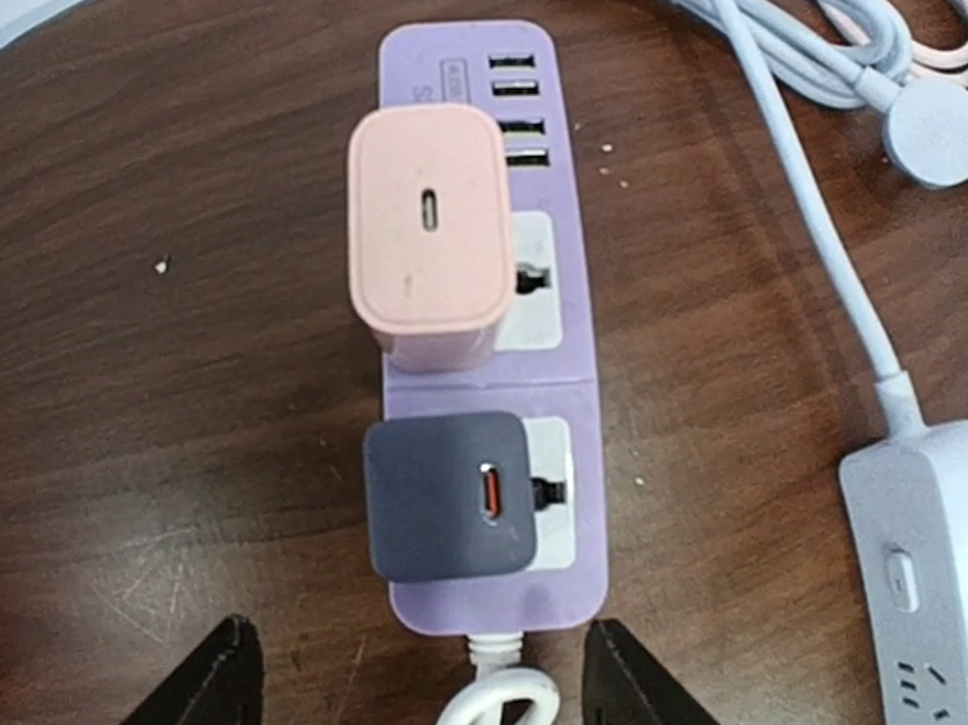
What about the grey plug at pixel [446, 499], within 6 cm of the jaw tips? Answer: Yes.
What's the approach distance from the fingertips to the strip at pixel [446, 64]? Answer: Roughly 4.4 in.
